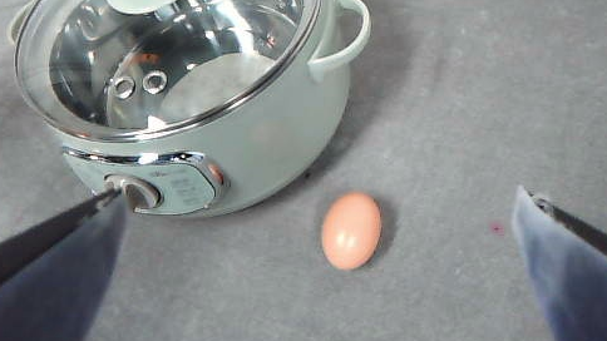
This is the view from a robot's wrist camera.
- Quick one: is the lid at <171, 21> leftward of the tool tip?
- Yes.
- Quick one: is the egg at <353, 222> leftward of the tool tip?
- No.
- How far must the jaws travel forward to reach the level of the egg at <353, 222> in mm?
- About 231 mm, forward only.
- What's the z-distance of the lid at <171, 21> from the camera in mm?
- It's roughly 509 mm from the lens.
- Question for the scene: gripper goes 200 mm ahead in its facing direction — is the pot handle at <319, 65> still beyond it?
- Yes.
- vertical distance from gripper axis to the egg at <353, 222> (end-effector frame) in mm?
- Should be 161 mm down.
- For the pot handle at <319, 65>, what's the left/right correction for the gripper in mm?
- It's 9 mm to the left.
